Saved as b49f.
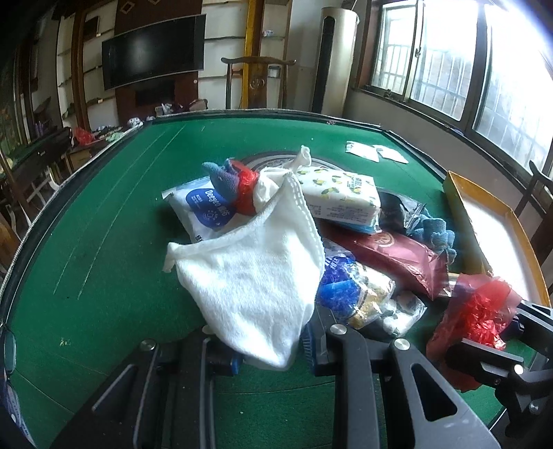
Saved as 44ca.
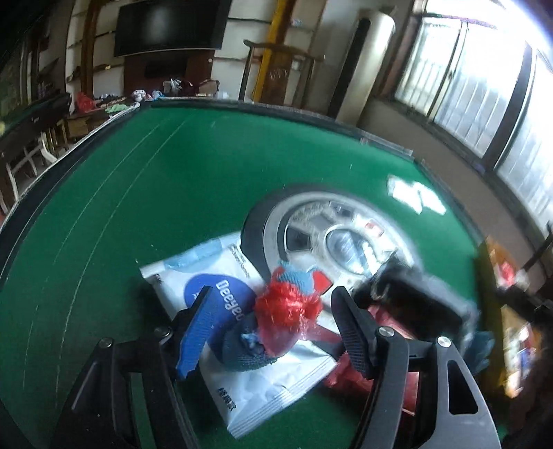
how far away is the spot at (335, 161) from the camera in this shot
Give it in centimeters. Maybe 36.3 cm.
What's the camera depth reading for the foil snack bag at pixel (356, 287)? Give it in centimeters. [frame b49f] Roughly 12.6 cm.
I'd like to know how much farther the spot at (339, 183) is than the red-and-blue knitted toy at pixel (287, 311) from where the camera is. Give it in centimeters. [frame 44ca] The spot at (339, 183) sits 20.6 cm further back.
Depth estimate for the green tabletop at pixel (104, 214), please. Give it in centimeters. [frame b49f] About 22.5 cm from the camera.
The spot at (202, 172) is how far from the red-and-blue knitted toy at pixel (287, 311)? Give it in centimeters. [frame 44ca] Around 20.7 cm.
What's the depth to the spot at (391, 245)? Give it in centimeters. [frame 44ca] That's 23.8 cm.
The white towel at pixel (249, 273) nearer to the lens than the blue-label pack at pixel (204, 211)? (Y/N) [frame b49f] Y.
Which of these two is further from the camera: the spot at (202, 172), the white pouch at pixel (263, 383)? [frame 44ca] Looks like the spot at (202, 172).
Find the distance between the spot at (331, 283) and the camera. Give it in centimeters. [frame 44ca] Roughly 17.8 cm.
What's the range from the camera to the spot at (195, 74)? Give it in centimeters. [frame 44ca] Depth: 171.3 cm.
